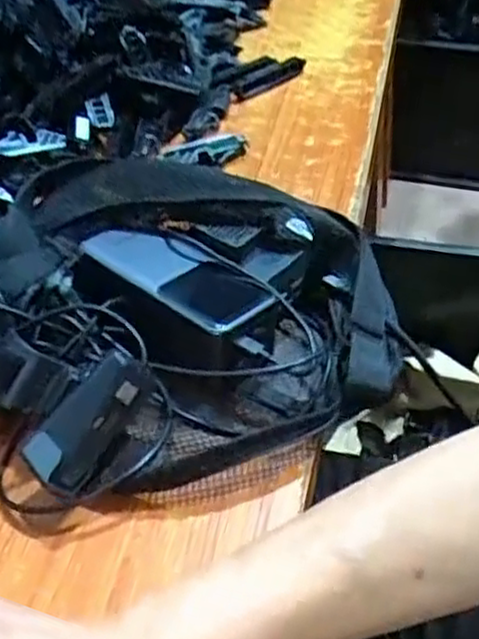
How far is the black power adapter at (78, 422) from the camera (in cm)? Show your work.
Endpoints: (140, 363), (40, 481)
Actual size ~ 8.1 cm
Size in pixels = sqrt((140 - 40)**2 + (481 - 363)**2) = 155 px
Focal length ~ 740 px
Distance = focal length * actual size / size in pixels = 740 * 8.1 / 155 = 38.7 cm
